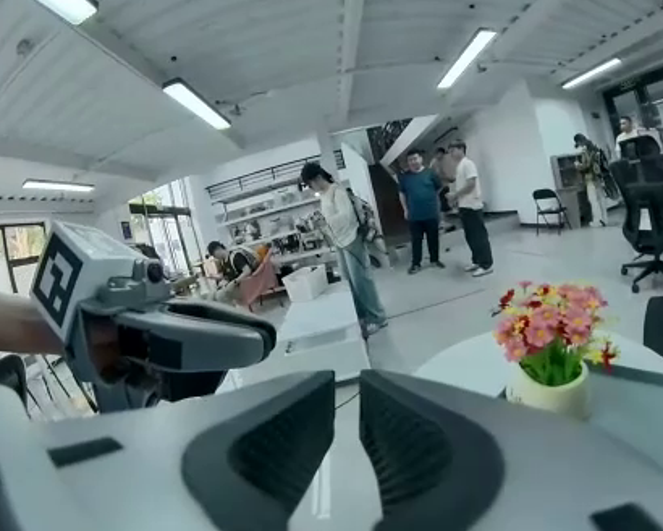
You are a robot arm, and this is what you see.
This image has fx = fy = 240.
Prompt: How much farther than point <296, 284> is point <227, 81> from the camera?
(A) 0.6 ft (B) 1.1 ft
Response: (B)

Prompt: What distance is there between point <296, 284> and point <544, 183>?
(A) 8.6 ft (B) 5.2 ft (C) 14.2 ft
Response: (C)

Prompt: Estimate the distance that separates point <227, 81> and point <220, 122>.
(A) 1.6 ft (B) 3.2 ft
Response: (A)

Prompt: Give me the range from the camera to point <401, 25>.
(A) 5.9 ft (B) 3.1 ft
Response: (A)

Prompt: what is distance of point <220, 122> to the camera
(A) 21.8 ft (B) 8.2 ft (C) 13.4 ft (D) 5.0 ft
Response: (B)

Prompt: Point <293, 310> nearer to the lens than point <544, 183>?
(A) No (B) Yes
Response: (B)

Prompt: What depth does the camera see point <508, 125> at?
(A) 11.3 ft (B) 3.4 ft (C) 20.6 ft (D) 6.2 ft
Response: (A)

